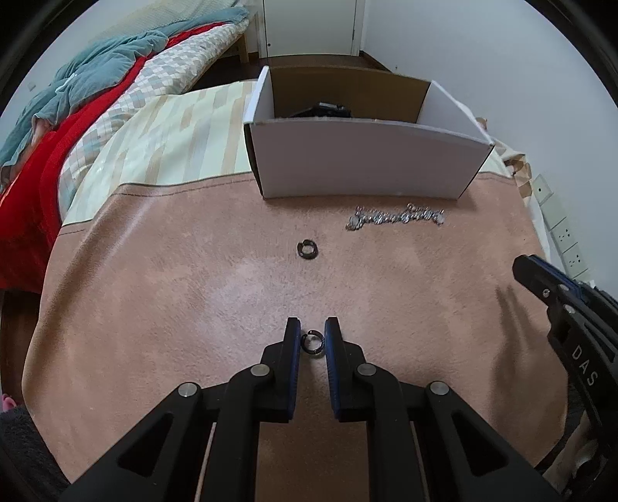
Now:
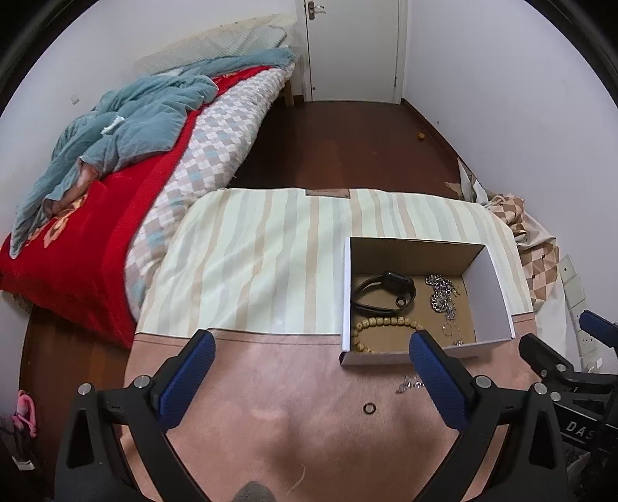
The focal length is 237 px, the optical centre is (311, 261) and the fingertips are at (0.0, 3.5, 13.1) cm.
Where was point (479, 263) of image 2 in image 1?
[430, 101]
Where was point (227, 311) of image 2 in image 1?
[141, 169]
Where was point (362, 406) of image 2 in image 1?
[296, 245]
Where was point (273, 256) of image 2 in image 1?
[197, 120]
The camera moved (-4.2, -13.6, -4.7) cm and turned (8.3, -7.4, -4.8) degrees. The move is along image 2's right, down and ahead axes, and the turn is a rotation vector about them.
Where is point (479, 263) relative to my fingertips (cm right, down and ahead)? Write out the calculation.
Match in image 1: (430, 101)
Lens distortion: too large to triangulate
Estimated depth ≈ 24.3 cm
Right of the camera ≈ 21.0 cm
Down from the camera ≈ 0.2 cm
From the fingertips = (right, down, depth) − fingertips = (21.0, 0.2, 24.3) − (0.0, 3.5, 13.1) = (21.0, -3.3, 11.2) cm
Would the fingertips close on that exact spot? no
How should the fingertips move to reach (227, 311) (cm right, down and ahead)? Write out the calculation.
Match in image 1: (141, 169)
Lens distortion: too large to triangulate
Estimated depth ≈ 26.2 cm
Right of the camera ≈ -9.8 cm
Down from the camera ≈ 5.9 cm
From the fingertips = (right, down, depth) − fingertips = (-9.8, 5.9, 26.2) − (0.0, 3.5, 13.1) = (-9.8, 2.4, 13.1) cm
Would the fingertips close on that exact spot? no
